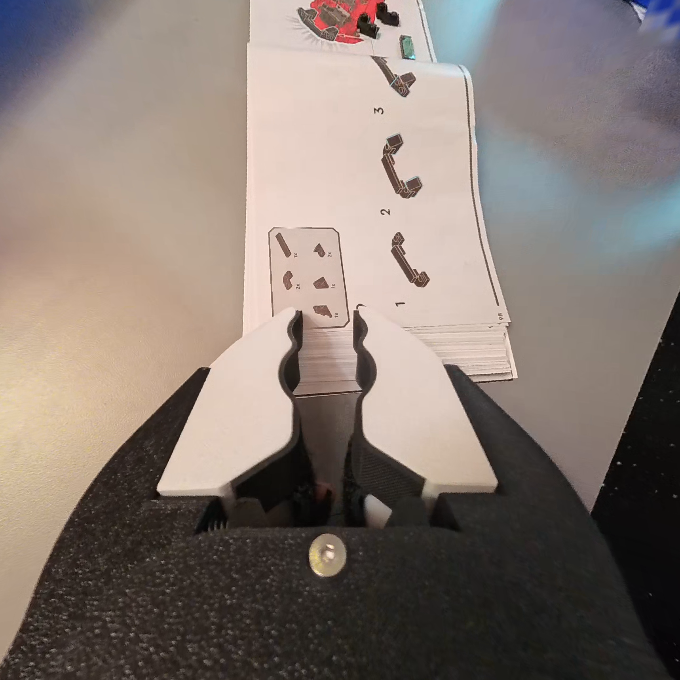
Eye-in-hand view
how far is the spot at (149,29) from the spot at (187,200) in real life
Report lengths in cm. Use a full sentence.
A string stretched from the spot at (187,200) to the spot at (149,29) would measure 12.4 cm.

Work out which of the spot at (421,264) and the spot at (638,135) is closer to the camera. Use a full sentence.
Between the spot at (421,264) and the spot at (638,135), the one that comes first in depth is the spot at (421,264).

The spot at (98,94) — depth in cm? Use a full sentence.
The distance from the camera to the spot at (98,94) comes out to 16.3 cm.

